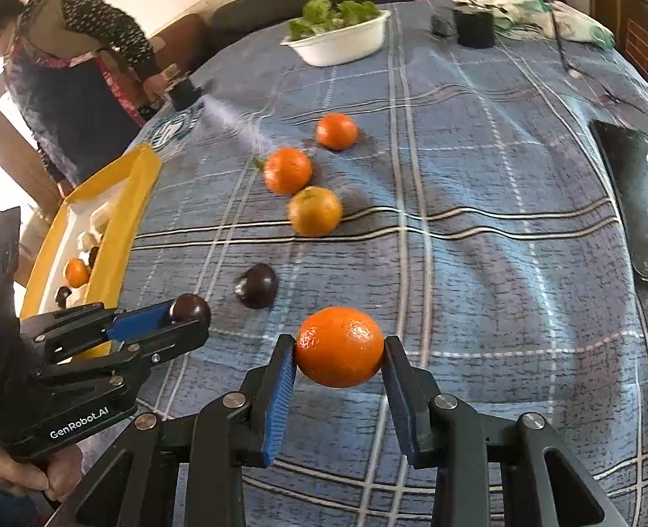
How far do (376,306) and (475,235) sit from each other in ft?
0.238

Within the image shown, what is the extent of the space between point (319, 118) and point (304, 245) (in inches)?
6.17

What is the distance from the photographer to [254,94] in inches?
14.69

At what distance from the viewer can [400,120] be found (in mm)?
241

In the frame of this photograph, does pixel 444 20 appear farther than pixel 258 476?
Yes

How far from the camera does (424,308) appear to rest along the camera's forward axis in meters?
0.153

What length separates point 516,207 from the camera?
0.539 feet

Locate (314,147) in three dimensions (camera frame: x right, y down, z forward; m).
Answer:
(-0.009, -0.099, 0.242)

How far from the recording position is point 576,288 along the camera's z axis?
12.3 cm

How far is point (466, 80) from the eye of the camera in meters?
0.239

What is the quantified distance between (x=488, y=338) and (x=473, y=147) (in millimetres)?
148

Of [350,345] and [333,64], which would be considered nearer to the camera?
[350,345]

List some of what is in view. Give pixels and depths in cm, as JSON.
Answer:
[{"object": "orange", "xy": [340, 346], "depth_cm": 10.5}]

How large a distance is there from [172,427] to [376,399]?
0.323ft

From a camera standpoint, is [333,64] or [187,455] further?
[333,64]

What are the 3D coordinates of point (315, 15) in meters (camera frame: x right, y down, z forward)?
(-0.015, -0.334, 0.304)

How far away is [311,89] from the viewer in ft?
1.059

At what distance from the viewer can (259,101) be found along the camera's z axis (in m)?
0.352
